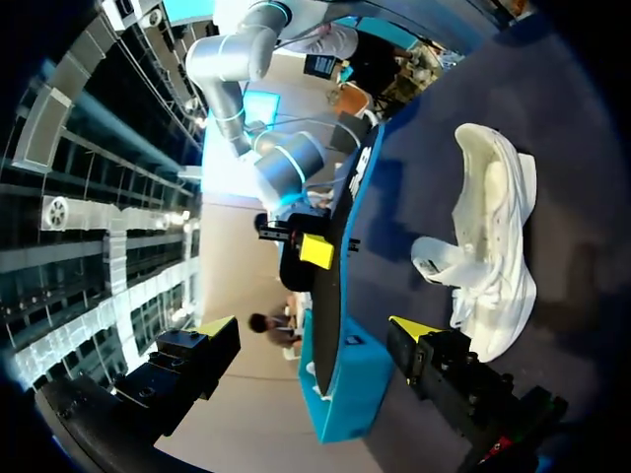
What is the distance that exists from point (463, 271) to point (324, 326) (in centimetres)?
13.0

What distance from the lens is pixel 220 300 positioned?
2.39 meters

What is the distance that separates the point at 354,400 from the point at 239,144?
776 mm

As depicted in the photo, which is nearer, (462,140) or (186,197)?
(462,140)

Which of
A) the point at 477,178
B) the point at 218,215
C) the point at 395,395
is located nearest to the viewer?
the point at 477,178

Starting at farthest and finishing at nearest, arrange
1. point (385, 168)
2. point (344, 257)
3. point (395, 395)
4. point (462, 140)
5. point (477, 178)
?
point (385, 168), point (395, 395), point (477, 178), point (462, 140), point (344, 257)

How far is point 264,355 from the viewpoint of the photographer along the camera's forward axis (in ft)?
7.24

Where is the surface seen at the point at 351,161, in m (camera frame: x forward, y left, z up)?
(0.849, -0.163, 0.348)

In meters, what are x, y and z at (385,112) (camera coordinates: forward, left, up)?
(1.803, -0.759, 1.355)

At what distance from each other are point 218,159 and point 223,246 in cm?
99.3

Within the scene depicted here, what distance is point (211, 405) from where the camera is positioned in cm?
140.5

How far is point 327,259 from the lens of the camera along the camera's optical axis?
0.18m

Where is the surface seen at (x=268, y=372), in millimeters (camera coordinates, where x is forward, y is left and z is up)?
(2023, 522, -1520)

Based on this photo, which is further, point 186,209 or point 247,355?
point 186,209

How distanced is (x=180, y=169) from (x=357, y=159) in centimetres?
634.8

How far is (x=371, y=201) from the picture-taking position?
64.3 centimetres

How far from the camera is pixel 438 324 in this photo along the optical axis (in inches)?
11.94

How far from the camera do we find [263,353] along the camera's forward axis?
2.23 meters

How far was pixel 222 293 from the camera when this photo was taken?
2.37 meters

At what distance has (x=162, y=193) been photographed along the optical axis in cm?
464.8

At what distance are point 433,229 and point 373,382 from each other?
1.181ft

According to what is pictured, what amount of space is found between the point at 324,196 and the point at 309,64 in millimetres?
1747

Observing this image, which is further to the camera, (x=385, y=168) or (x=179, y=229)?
(x=179, y=229)
